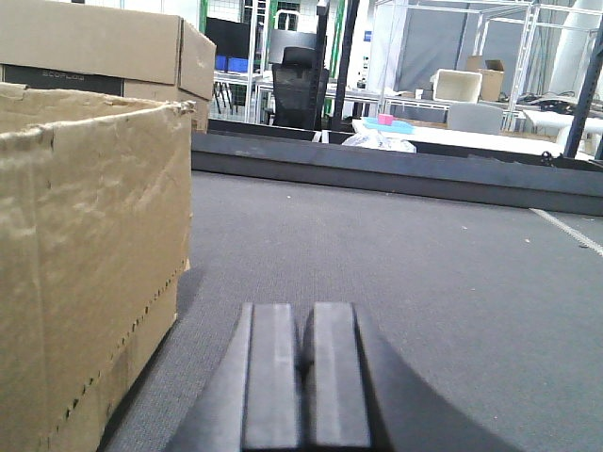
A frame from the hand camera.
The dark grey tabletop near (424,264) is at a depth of 24.3 in.
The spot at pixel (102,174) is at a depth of 8.8 in.
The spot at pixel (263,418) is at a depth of 3.0 in.
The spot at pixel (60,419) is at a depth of 8.3 in.
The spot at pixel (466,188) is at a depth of 39.5 in.
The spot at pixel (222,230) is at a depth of 26.2 in.
